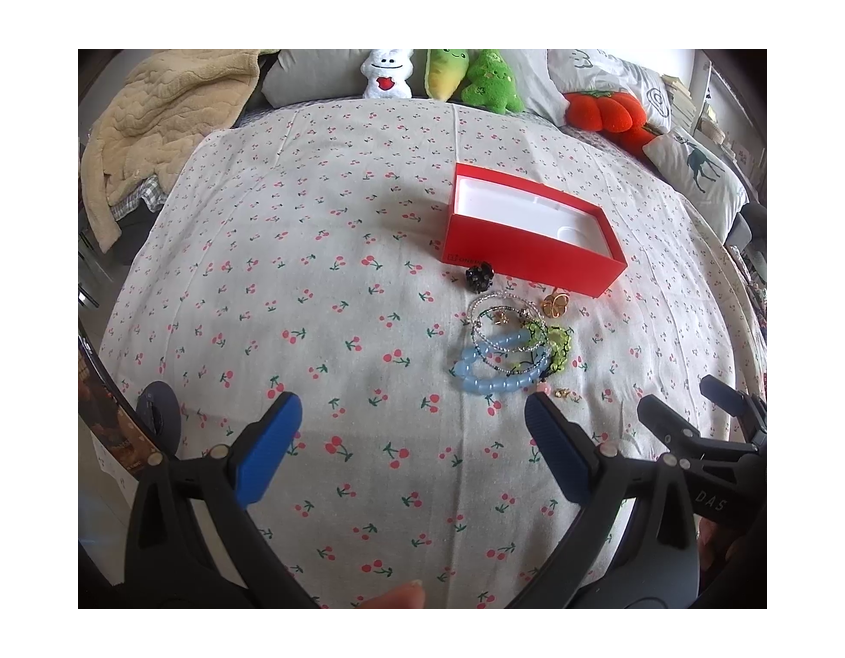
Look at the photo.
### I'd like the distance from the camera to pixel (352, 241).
232 millimetres.

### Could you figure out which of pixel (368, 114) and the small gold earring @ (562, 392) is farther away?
Pixel (368, 114).

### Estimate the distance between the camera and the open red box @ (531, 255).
205 millimetres.

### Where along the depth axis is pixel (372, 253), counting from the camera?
225 millimetres.

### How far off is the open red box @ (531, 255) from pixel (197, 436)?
311 millimetres.

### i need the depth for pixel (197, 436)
140 millimetres.

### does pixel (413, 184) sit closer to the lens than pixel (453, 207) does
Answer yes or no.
No.

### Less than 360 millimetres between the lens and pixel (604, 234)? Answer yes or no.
Yes.

